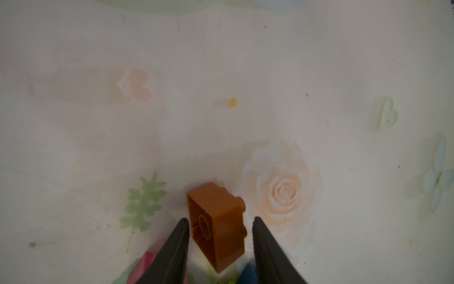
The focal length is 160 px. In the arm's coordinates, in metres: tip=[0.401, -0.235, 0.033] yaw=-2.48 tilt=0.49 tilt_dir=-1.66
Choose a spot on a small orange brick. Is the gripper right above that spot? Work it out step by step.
Small orange brick: at (216, 208)
Spot straight below the gripper: (222, 227)
Gap right in the image ≈ -0.006 m
Gap up in the image ≈ 0.017 m
Image right, in the arm's axes = (cos(yaw), sin(yaw)) = (cos(-2.48), sin(-2.48)) = (-0.789, -0.614)
Image up, in the arm's axes = (-sin(yaw), cos(yaw)) = (0.614, -0.789)
Move = gap right × image right + gap up × image up = -0.006 × (-0.789, -0.614) + 0.017 × (0.614, -0.789) = (0.015, -0.010) m
Target = tip + move = (0.401, -0.235) + (0.015, -0.010) = (0.416, -0.245) m
Distance to move = √(0.015² + (-0.010)²) = 0.018 m
Lined up (within 0.02 m)? 0.018 < 0.02, so yes
